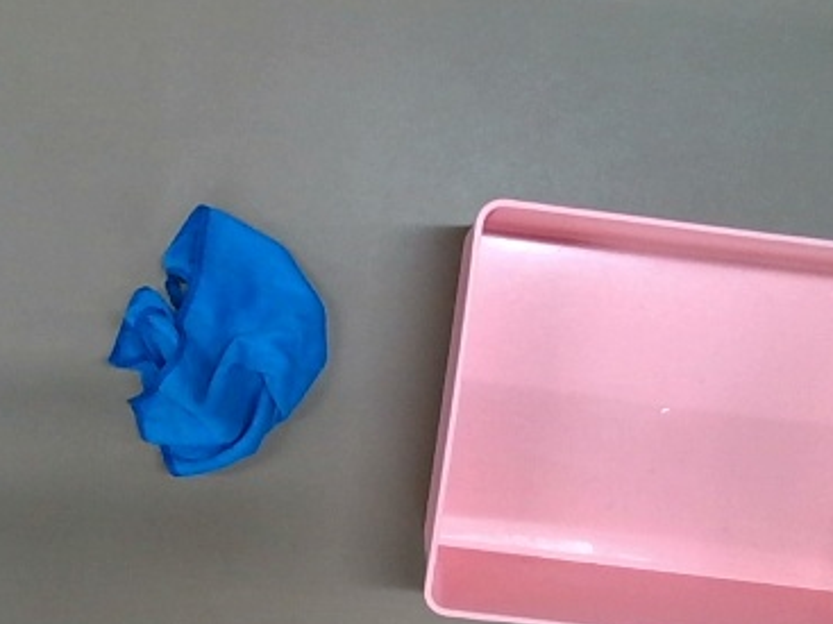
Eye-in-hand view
[INFO] the cloth width estimate: 5 inches
[INFO] camera range to the cloth: 23 inches
